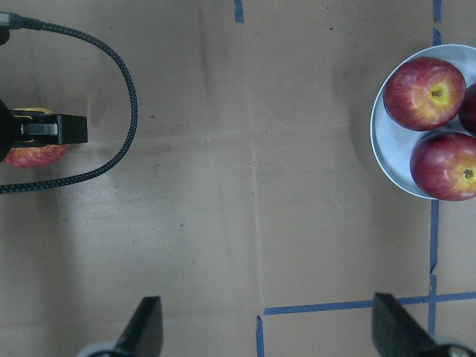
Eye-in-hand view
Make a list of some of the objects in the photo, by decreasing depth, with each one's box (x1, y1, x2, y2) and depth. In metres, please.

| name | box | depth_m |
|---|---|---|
| white bowl | [370, 45, 476, 199] | 0.430 |
| red apple | [410, 132, 476, 201] | 0.376 |
| red apple | [383, 57, 466, 131] | 0.356 |

